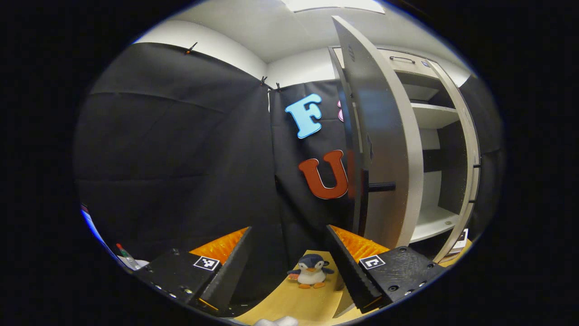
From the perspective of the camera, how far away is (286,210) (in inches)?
39.56

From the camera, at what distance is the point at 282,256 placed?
3.106ft

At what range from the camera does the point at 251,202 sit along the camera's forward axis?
81.0cm

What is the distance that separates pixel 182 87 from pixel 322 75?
1.40 metres

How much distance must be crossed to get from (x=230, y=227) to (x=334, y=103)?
1.11 m

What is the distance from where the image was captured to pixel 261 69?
147.6 cm

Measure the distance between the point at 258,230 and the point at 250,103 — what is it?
2.991 ft

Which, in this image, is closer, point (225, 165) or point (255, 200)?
point (225, 165)

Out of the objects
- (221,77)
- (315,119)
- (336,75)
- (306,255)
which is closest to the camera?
(336,75)

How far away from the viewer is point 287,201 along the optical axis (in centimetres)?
100.1

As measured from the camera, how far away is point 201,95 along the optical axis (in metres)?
0.53

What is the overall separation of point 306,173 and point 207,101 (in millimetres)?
783

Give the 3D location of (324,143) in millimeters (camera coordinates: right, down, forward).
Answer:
(233, -164, 929)

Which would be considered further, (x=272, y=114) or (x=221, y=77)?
(x=272, y=114)

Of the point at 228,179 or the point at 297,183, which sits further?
the point at 297,183

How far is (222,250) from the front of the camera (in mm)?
91

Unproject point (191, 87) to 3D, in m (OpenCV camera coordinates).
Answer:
(-0.461, -0.418, 0.473)

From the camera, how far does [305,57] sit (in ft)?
4.41

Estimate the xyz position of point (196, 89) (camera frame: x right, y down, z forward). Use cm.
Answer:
(-44.5, -41.5, 50.3)

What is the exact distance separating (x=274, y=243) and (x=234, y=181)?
60.0 centimetres

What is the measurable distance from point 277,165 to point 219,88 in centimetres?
67.6

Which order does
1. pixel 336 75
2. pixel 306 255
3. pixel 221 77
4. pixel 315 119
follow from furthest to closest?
pixel 315 119 > pixel 221 77 > pixel 306 255 > pixel 336 75

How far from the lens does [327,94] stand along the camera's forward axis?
921 mm
